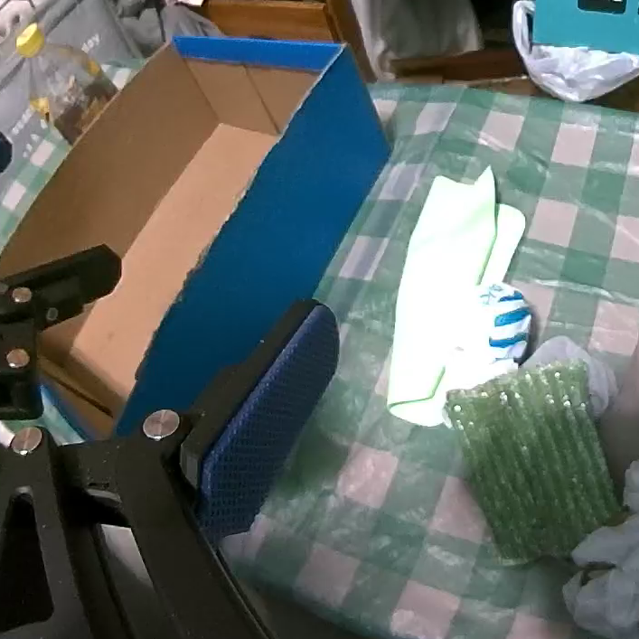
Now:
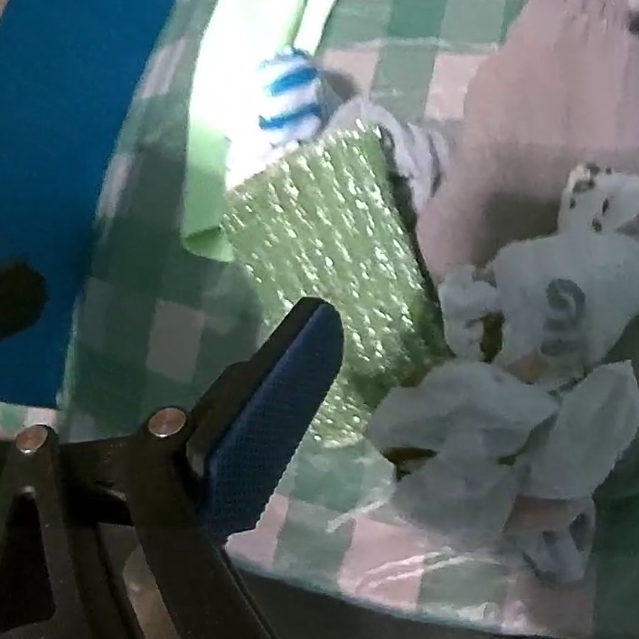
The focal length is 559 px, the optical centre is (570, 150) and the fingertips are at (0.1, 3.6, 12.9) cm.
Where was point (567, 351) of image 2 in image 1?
out of view
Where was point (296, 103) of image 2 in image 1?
[515, 332]
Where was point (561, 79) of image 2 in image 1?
out of view
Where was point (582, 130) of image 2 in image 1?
out of view
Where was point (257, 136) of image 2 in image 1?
[486, 351]
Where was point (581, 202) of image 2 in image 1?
out of view
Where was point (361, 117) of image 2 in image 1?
[567, 352]
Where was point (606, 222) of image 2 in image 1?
out of view
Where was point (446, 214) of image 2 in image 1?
[619, 422]
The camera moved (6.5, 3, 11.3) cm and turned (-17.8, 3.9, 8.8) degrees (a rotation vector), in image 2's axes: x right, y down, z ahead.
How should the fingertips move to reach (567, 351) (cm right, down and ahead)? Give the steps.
Same point in image 1: out of view, so can't triangulate
Estimated depth: about 14.5 cm
Right of the camera: about -0.1 cm
Down from the camera: about 5.5 cm
From the fingertips = (right, down, depth) - fingertips = (-0.1, 5.5, 14.5) - (0.1, 3.6, 12.9) = (-0.2, 1.9, 1.6) cm
Between the fingers? no
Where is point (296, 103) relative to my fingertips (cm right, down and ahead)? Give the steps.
Same point in image 1: (515, 332)
Lens distortion: too large to triangulate
Estimated depth: about 20.0 cm
Right of the camera: about -10.7 cm
Down from the camera: about -1.9 cm
From the fingertips = (right, down, depth) - fingertips = (-10.7, -1.9, 20.0) - (0.1, 3.6, 12.9) = (-10.8, -5.5, 7.1) cm
Between the fingers? no
